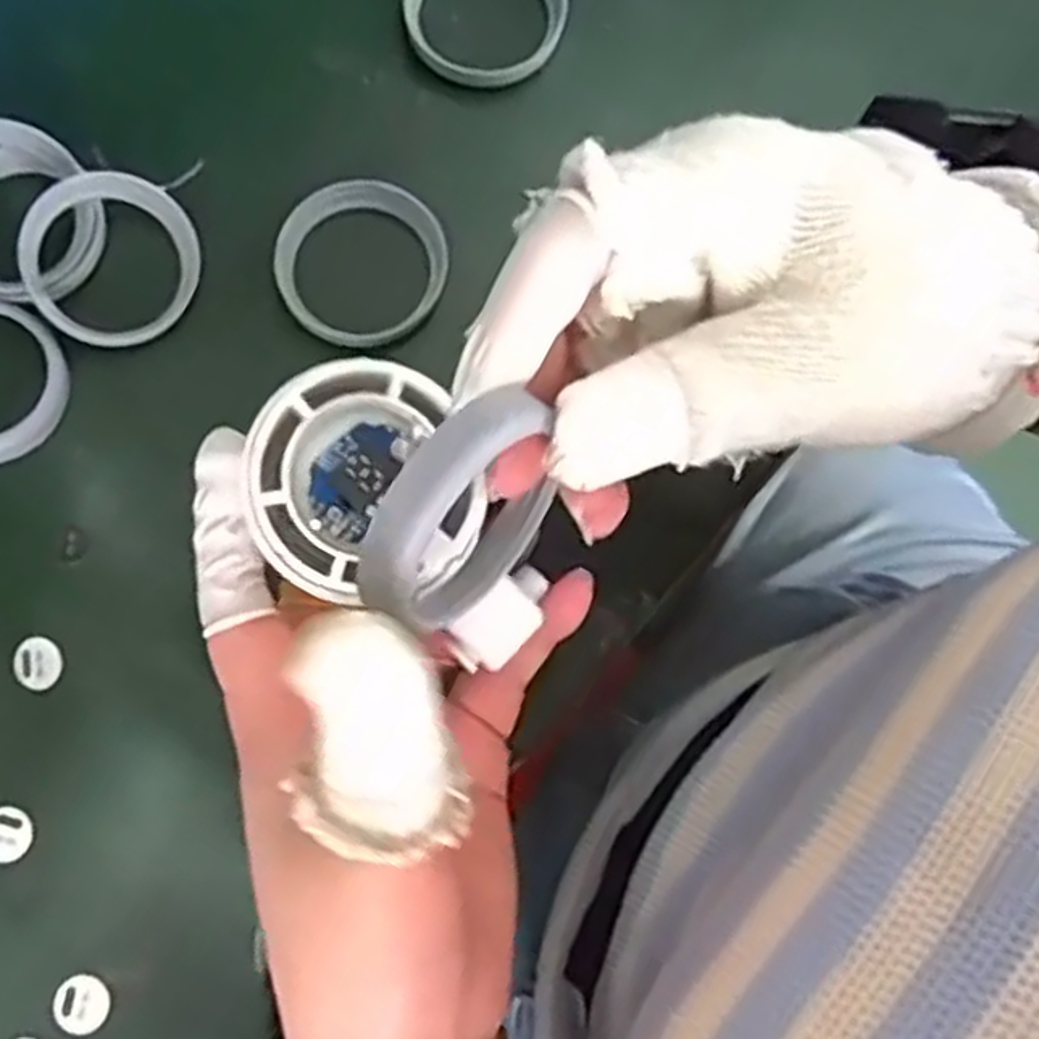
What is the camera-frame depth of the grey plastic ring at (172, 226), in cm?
36.3
